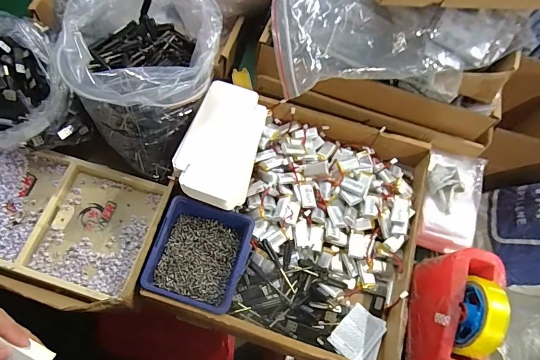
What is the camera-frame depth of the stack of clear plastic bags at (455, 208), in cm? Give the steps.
Edge pixels: (458, 156), (443, 253)
Physical size across the line of sight ~ 15.2 cm
Size in pixels = sqrt((458 - 443)**2 + (253 - 156)**2) = 98 px
Focal length ~ 370 px
Depth = focal length * physical size / size in pixels = 370 * 15.2 / 98 = 57.4 cm
